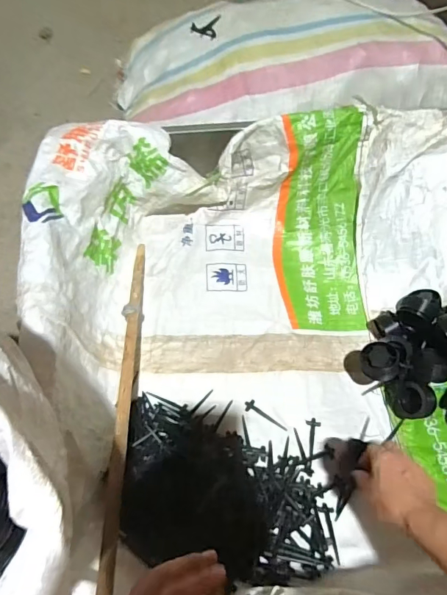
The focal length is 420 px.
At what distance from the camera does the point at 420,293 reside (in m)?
0.76

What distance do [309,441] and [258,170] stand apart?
543mm

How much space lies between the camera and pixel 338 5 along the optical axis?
3.269 ft

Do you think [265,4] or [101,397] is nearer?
[101,397]

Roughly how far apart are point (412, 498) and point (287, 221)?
1.937 ft

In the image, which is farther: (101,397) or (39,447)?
(101,397)

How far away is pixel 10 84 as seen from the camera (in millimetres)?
1360

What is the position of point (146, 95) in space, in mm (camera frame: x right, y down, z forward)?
(-172, -452, 942)

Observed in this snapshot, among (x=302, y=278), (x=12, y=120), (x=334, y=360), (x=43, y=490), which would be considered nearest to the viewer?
(x=43, y=490)

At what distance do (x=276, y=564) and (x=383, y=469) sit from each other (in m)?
0.21

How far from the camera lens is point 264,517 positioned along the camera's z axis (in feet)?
1.92

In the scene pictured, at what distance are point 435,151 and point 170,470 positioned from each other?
74.2 cm

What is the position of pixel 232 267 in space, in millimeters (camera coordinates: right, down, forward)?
(19, -61, 860)

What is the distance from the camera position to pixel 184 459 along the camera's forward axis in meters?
0.61

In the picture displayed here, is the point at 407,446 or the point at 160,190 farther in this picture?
the point at 160,190

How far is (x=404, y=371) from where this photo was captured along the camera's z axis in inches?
26.81

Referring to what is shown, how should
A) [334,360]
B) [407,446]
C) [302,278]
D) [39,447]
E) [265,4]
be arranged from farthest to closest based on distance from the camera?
[265,4], [302,278], [334,360], [407,446], [39,447]

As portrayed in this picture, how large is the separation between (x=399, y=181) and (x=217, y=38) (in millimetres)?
545

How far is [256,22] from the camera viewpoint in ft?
3.32

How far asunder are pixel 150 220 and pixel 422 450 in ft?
2.20

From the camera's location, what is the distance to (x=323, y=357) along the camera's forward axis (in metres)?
0.77

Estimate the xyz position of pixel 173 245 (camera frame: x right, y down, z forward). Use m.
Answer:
(-0.104, -0.108, 0.878)

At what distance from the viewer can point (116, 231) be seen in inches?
32.72
